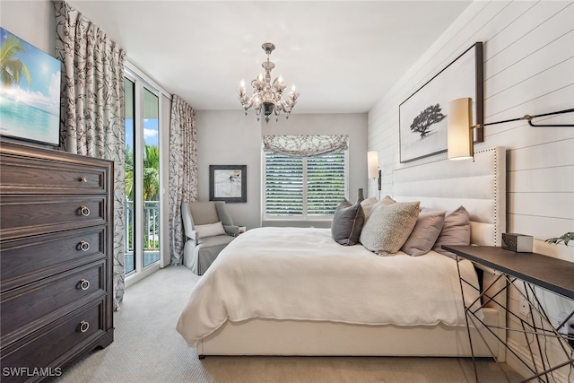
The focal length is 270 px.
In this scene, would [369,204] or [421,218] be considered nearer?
[421,218]

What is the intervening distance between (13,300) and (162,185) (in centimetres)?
279

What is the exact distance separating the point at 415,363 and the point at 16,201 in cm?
252

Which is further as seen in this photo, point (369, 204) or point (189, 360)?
point (369, 204)

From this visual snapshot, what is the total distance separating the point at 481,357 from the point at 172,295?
2849 millimetres

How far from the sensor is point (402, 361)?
5.93 feet

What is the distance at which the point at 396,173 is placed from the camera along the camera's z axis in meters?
3.47

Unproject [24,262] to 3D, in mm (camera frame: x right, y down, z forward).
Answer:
(-1352, 365, 1382)

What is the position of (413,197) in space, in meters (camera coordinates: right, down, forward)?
(1.40, 0.07, 2.99)

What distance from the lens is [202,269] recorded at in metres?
3.73

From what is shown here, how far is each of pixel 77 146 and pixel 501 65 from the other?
3270 millimetres

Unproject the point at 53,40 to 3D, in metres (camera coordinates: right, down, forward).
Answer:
(-1.87, -1.21, 2.15)

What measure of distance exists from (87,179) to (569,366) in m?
3.04

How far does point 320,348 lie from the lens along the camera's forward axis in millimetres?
1796

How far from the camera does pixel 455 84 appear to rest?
90.7 inches

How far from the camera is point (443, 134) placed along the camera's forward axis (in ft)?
8.06

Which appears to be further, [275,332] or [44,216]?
[275,332]

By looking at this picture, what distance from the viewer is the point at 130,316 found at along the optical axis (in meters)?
2.50

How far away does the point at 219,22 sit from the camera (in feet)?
7.74

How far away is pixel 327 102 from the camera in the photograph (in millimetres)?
4496

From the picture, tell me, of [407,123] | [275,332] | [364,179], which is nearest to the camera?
[275,332]

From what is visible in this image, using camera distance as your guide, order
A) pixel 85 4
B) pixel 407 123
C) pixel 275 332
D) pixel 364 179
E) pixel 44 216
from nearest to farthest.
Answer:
pixel 44 216 < pixel 275 332 < pixel 85 4 < pixel 407 123 < pixel 364 179

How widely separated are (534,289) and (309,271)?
136cm
